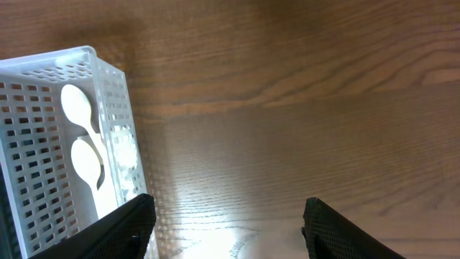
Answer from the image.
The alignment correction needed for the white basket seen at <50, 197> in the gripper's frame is 22.9 cm to the left and 13.3 cm down.
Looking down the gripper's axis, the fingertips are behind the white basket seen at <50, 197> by 16.0 cm.
